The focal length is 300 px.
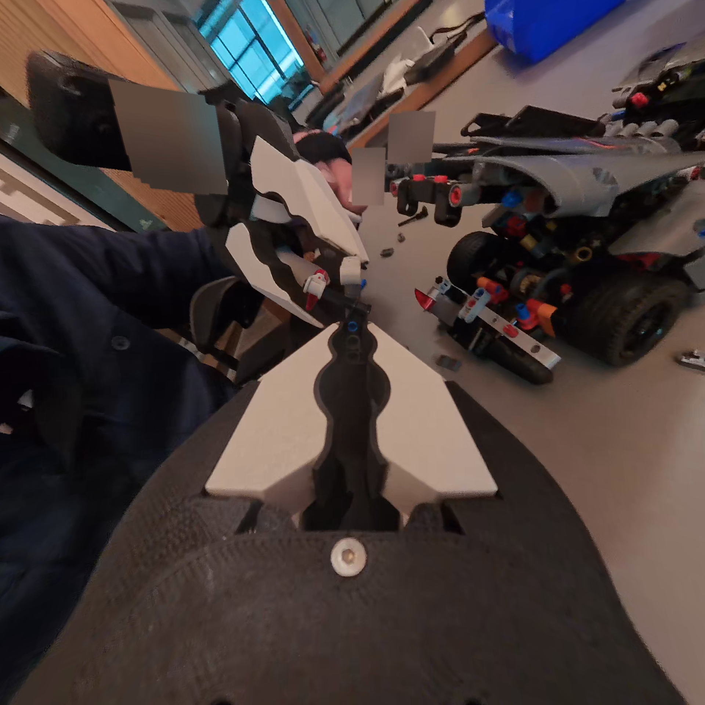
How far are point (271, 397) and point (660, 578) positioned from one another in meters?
0.155

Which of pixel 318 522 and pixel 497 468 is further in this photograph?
pixel 318 522

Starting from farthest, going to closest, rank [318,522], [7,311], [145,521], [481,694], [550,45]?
[550,45]
[7,311]
[318,522]
[145,521]
[481,694]

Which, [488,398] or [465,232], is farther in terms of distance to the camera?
[465,232]

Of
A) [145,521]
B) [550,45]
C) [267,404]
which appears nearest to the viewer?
[145,521]

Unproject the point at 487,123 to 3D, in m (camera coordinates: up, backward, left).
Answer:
(0.102, -0.132, -0.060)

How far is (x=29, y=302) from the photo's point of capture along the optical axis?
24.6 cm

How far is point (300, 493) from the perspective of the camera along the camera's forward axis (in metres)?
0.069

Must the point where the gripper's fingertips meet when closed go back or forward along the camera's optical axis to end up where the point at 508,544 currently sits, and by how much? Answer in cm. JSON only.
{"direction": "back", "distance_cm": 9.8}

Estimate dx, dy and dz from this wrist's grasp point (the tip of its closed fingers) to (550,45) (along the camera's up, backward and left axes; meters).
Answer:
(0.386, -0.234, -0.258)

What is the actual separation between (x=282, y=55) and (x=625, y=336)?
6.642m

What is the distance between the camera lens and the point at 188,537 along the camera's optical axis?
5.5cm

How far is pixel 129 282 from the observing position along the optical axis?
35.6 cm

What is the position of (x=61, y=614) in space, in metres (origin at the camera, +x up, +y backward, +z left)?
(-0.165, -0.186, 0.183)

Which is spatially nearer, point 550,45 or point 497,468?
point 497,468

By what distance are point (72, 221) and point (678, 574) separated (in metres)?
0.933

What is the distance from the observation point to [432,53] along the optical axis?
22.88 inches

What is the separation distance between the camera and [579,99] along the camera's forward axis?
301mm

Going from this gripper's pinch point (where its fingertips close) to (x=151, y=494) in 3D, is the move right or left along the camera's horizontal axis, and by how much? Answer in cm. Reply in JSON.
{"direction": "left", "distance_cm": 4.3}

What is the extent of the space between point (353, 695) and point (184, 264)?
17.99 inches

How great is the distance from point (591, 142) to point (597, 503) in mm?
148

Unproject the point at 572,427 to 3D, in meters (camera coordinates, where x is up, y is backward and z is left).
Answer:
(-0.038, -0.150, -0.111)

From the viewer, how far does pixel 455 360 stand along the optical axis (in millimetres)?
211

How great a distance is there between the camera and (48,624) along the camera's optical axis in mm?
180

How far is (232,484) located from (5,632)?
240 millimetres

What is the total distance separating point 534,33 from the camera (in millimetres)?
377

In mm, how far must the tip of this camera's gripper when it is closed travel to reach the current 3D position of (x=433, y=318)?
121
